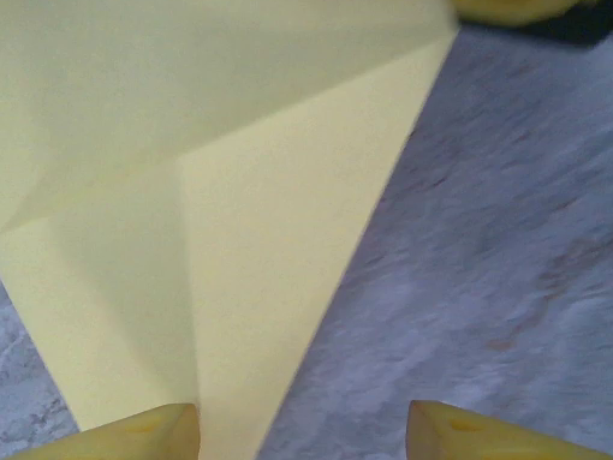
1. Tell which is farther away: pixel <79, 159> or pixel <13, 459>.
Pixel <79, 159>
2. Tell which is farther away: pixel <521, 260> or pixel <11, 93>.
Pixel <521, 260>
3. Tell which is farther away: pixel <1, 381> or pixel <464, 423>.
Pixel <1, 381>
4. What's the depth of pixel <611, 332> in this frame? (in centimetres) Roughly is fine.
~17 centimeters
